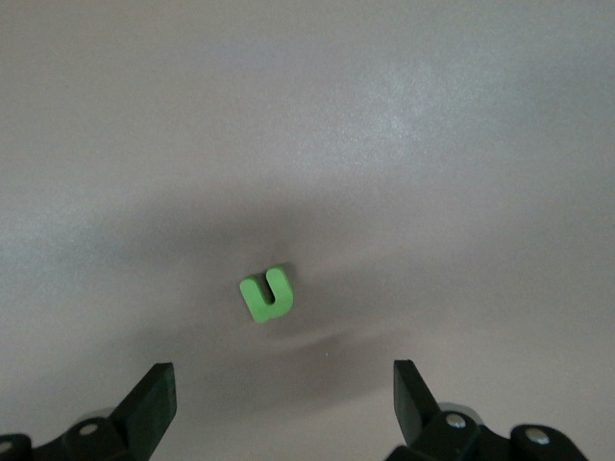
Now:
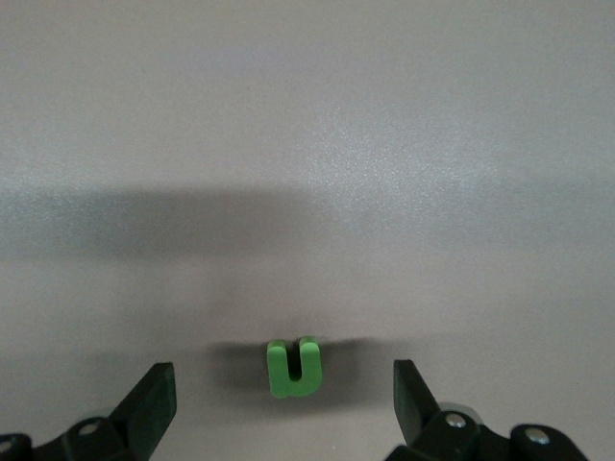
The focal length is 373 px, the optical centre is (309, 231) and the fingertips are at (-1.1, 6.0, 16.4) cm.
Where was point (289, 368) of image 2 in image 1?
[263, 295]
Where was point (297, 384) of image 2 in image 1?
[273, 306]
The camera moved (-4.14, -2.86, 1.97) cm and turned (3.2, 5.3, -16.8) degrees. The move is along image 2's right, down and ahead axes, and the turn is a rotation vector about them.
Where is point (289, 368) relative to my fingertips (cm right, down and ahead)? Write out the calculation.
Match in image 1: (263, 295)
Lens distortion: small
Without the rotation = (263, 295) rotated by (-3.2, -5.3, 16.8) degrees = (207, 296)
Disparity in x = 207 − 289 = -82 px
Pixels from centre = 207 − 309 = -102 px
Depth = (focal length × move right − pixels from centre × move ahead) / disparity = (373 × (-4.14) − (-102) × 1.97) / (-82) = (-1544.22 − (-200.94)) / (-82) = -1343.28 / (-82) = 16.4 cm
Right of the camera = (x − centre x) × depth / focal length = (289 − 309) × 16.4 / 373 = -0.9 cm
Down from the camera = (y − centre y) × depth / focal length = (368 − 231) × 16.4 / 373 = 6.0 cm
Offset = (right, down, depth) − fingertips = (-0.9, 6.0, 16.4) − (-1.1, 6.0, 16.4) = (0.2, 0.0, 0.0) cm
Is that point where the fingertips would close? yes
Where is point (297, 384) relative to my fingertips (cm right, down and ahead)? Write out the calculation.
Match in image 1: (273, 306)
Lens distortion: small
Without the rotation = (273, 306) rotated by (-3.2, -5.3, 16.8) degrees = (214, 310)
Disparity in x = 214 − 297 = -83 px
Pixels from centre = 214 − 309 = -95 px
Depth = (focal length × move right − pixels from centre × move ahead) / disparity = (373 × (-4.14) − (-95) × 1.97) / (-83) = (-1544.22 − (-187.15)) / (-83) = -1357.07 / (-83) = 16.4 cm
Right of the camera = (x − centre x) × depth / focal length = (297 − 309) × 16.4 / 373 = -0.5 cm
Down from the camera = (y − centre y) × depth / focal length = (384 − 231) × 16.4 / 373 = 6.7 cm
Offset = (right, down, depth) − fingertips = (-0.5, 6.7, 16.4) − (-1.1, 6.0, 16.4) = (0.6, 0.7, 0.0) cm
Is that point where the fingertips would close? yes
